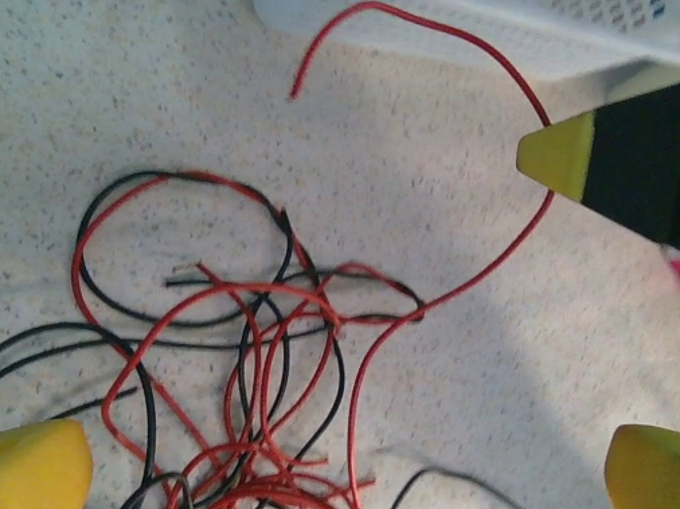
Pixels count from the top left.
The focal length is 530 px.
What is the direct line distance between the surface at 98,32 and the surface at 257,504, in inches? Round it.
10 inches
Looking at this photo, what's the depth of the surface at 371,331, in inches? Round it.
12 inches
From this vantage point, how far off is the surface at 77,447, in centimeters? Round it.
9 centimeters
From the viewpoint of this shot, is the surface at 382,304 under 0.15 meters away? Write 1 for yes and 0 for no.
0
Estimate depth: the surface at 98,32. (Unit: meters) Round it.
0.28 meters
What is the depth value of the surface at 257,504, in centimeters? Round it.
26 centimeters
